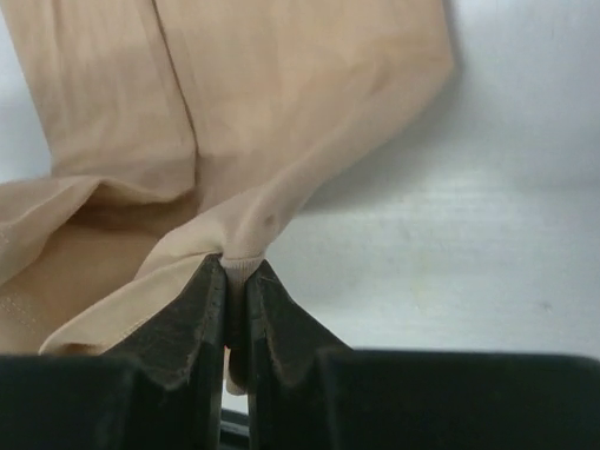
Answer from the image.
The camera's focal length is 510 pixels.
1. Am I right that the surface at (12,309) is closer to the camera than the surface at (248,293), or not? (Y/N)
N
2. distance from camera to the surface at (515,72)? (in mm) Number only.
193
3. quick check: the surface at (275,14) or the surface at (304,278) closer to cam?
surface at (275,14)
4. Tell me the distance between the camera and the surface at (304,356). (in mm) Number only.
79
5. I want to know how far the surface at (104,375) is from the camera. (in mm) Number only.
34
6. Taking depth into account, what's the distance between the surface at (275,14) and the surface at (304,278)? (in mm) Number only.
128
